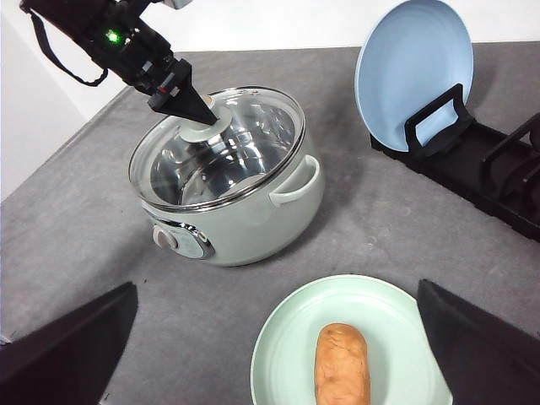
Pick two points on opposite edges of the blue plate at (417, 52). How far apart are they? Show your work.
Physical size: about 18.9 cm
Edges: (360, 113), (464, 24)
Size in the image = sqrt((464 - 360)^2 + (113 - 24)^2) = 137 px
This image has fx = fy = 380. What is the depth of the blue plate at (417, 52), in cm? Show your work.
Depth = focal length * physical size / size in the image = 380 * 18.9 / 137 = 52.4 cm
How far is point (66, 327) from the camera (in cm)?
8.3
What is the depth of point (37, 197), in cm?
79.9
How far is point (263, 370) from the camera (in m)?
0.414
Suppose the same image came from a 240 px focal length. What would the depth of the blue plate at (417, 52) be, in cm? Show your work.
Depth = focal length * physical size / size in the image = 240 * 18.9 / 137 = 33.1 cm
